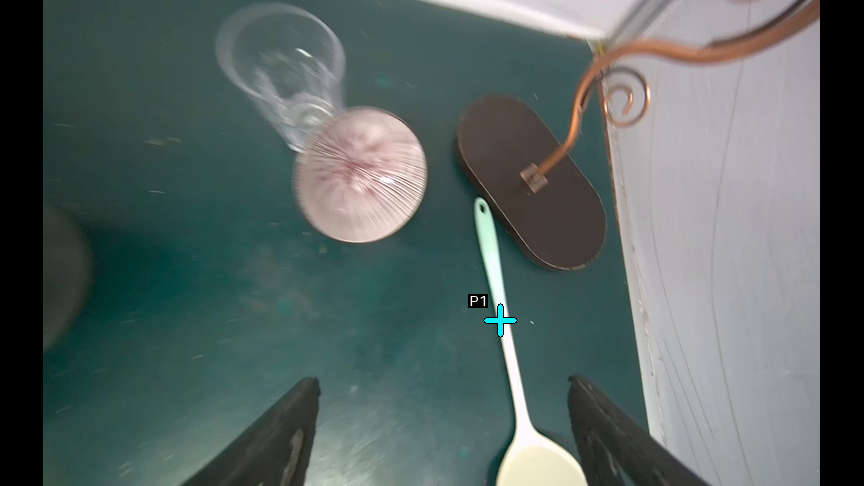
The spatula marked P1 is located 19.8 cm from the end effector's fingertips.
